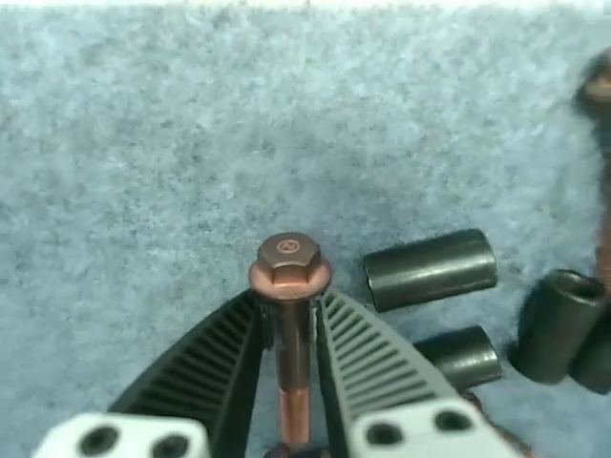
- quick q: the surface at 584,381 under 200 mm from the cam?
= Yes.
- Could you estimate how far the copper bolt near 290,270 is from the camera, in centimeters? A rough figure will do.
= 10
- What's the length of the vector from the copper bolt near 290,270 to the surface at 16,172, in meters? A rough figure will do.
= 0.09
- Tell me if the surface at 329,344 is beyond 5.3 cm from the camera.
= Yes.
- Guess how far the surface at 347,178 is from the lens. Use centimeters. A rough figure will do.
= 12
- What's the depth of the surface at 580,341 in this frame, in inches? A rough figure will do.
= 5
